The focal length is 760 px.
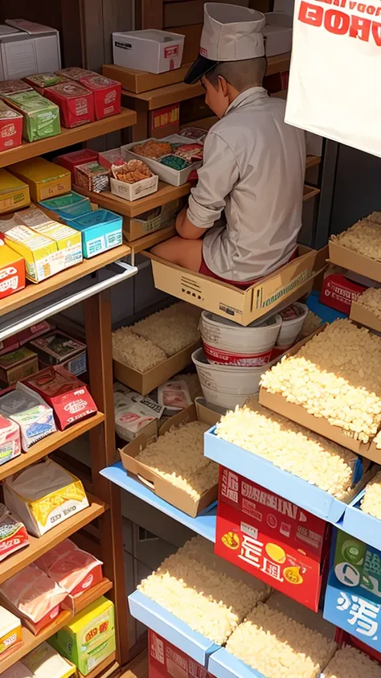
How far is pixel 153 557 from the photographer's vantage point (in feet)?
11.1

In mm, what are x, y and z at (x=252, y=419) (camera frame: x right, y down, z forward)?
(181, 233, 2209)

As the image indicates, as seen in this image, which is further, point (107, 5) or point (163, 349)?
point (163, 349)

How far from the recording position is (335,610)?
2.15m

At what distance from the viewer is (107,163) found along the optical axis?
244 centimetres

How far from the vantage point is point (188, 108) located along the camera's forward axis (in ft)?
9.50

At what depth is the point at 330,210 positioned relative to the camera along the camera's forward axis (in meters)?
3.38

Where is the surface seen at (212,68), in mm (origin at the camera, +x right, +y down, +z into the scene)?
(70, -855, 2410)

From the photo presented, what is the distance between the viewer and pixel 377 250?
2596mm

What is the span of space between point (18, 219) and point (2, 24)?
2.58 feet

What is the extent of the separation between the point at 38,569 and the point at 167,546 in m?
0.79

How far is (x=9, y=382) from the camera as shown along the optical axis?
259 cm

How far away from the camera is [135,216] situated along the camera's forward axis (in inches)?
96.2

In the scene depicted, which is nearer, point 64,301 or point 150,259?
point 64,301

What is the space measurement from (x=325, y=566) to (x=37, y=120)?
1.50 metres

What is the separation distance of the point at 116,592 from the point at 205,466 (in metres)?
0.73

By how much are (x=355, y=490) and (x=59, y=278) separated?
1.00m

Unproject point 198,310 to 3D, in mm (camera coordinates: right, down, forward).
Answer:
(31, -115, 3111)

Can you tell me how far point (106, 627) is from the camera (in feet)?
9.55

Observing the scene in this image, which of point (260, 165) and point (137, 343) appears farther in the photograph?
point (137, 343)

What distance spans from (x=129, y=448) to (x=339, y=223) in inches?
57.2
